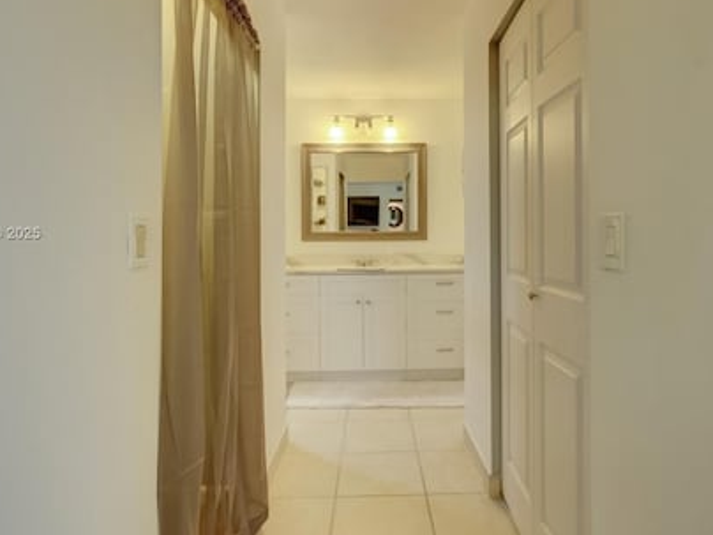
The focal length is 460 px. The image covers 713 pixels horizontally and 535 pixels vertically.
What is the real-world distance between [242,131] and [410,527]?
168 cm

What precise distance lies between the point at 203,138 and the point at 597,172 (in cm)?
107

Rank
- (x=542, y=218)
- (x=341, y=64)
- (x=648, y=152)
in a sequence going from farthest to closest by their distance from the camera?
(x=341, y=64)
(x=542, y=218)
(x=648, y=152)

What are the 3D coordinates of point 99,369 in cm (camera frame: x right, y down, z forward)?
(-47, 18, 89)

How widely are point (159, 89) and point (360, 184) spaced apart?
127 inches

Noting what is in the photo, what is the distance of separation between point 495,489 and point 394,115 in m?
3.23

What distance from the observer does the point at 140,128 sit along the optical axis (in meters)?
0.99

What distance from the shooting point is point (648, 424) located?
0.91 metres

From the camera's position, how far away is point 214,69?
1400 millimetres

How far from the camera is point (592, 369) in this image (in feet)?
3.63

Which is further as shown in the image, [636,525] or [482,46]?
[482,46]

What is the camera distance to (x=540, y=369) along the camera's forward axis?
1504mm

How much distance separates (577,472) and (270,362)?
4.73 ft

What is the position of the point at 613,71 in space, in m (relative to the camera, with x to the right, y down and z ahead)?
(0.58, -0.44, 0.96)

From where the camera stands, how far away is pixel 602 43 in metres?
0.99

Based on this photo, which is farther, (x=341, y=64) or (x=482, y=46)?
(x=341, y=64)

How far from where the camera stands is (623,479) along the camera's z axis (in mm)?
1001

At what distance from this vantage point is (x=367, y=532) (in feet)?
6.17

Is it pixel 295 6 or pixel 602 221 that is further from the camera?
pixel 295 6

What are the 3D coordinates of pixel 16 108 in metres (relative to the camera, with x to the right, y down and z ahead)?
(-0.50, -0.24, 0.68)

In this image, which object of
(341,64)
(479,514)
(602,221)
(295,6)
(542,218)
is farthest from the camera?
(341,64)

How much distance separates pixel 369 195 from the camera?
4236 millimetres

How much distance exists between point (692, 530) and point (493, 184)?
56.5 inches
